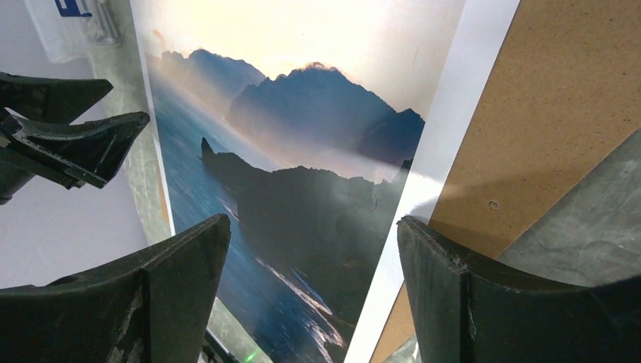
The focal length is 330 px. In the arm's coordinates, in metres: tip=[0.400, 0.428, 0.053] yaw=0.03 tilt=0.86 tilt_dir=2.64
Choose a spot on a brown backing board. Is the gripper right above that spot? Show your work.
Brown backing board: pixel (557, 113)
Going straight down, the gripper lands at: (361, 195)
Gap right in the image ≈ 0.073 m
Gap up in the image ≈ 0.057 m
Image right, in the arm's axes = (cos(yaw), sin(yaw)) = (cos(0.03), sin(0.03)) = (1.000, 0.030)
Image up, in the arm's axes = (-sin(yaw), cos(yaw)) = (-0.030, 1.000)
Move = gap right · image right + gap up · image up = 0.073 · (1.000, 0.030) + 0.057 · (-0.030, 1.000) = (0.071, 0.059) m
New position = tip + move = (0.400, 0.428) + (0.071, 0.059) = (0.471, 0.487) m
Length of the move = √(0.071² + 0.059²) = 0.092 m
Lined up (within 0.02 m)? 0.092 ≥ 0.02, so no
